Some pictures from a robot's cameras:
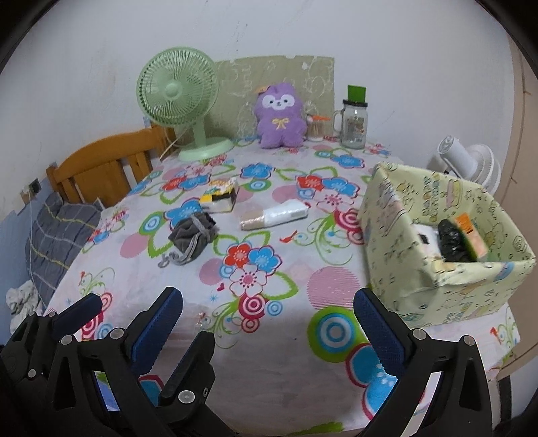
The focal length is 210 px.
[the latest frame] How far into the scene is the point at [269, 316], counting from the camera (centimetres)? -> 18.4
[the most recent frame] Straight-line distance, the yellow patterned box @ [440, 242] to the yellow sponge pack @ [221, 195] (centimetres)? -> 31.6
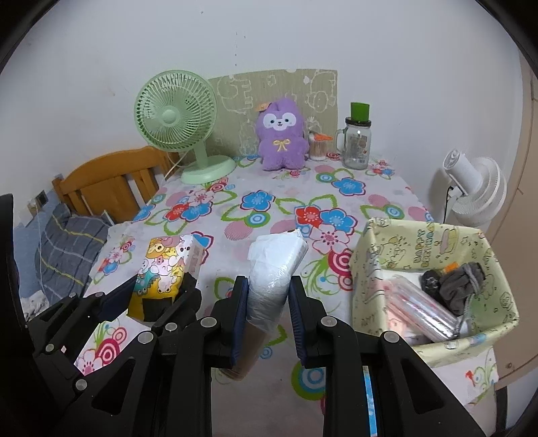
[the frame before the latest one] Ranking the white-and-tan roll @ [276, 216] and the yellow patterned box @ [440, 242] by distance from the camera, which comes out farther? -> white-and-tan roll
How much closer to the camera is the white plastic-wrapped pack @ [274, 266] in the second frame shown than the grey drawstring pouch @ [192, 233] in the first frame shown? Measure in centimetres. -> 13.0
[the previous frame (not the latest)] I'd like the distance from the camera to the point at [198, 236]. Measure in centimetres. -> 24.4
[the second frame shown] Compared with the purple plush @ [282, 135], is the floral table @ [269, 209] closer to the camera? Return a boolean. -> true
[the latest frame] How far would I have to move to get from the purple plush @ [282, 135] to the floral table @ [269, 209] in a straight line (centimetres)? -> 23.0
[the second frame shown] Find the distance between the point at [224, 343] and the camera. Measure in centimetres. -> 7.0
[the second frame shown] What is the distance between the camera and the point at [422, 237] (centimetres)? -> 20.3
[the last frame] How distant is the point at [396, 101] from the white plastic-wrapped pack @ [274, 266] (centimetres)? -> 70.9
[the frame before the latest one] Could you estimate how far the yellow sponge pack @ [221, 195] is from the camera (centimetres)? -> 31.3
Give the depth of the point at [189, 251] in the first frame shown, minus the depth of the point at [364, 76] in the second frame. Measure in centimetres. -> -21.9
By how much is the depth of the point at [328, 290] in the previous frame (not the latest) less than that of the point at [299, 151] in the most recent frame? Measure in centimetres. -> 32.1
